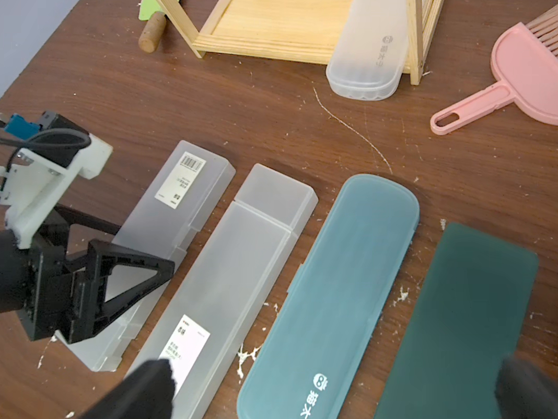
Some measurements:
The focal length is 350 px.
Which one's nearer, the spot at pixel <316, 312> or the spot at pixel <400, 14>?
the spot at pixel <316, 312>
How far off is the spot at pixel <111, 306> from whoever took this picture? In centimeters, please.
roughly 31.8 centimeters
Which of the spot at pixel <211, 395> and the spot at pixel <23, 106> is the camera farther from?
the spot at pixel <23, 106>
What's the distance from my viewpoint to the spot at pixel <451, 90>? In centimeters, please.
roughly 34.2 centimeters
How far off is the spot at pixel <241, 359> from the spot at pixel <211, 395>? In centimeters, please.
roughly 3.4 centimeters
